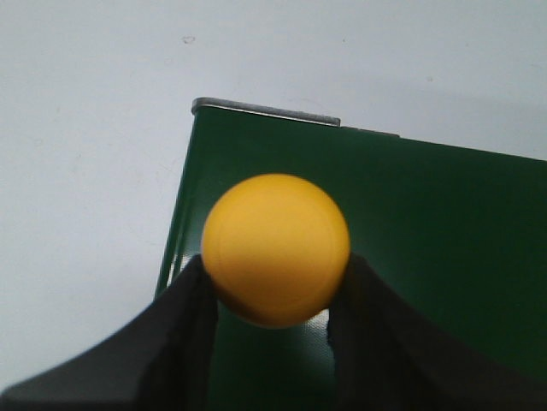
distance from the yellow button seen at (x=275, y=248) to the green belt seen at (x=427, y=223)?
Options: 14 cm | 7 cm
14 cm
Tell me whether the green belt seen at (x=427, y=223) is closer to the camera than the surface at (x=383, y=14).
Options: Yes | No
Yes
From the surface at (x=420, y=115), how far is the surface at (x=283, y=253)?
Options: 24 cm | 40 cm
24 cm
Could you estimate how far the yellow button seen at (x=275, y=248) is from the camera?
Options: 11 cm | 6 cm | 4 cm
11 cm
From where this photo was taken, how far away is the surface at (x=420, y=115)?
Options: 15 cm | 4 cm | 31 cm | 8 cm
31 cm
